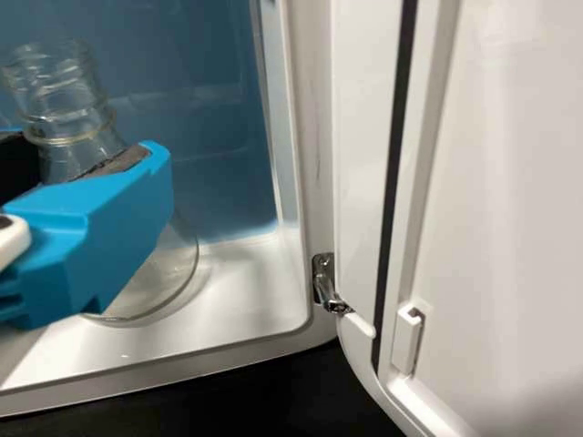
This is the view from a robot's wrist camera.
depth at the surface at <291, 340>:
22.6 cm
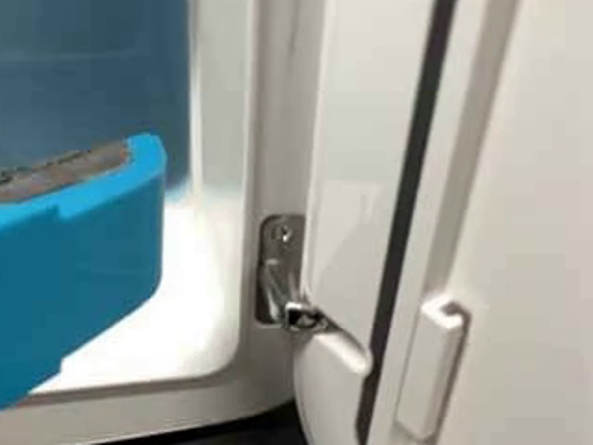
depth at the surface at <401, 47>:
15.1 cm
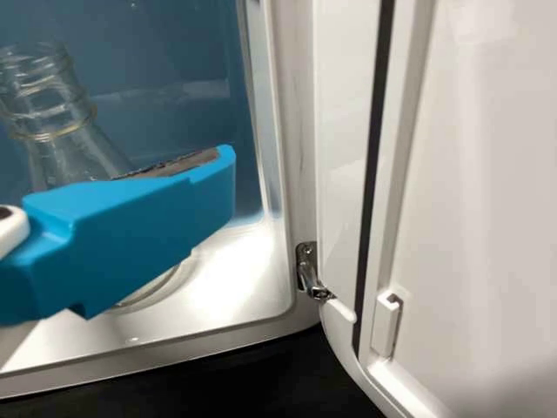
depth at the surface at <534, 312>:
10.4 cm
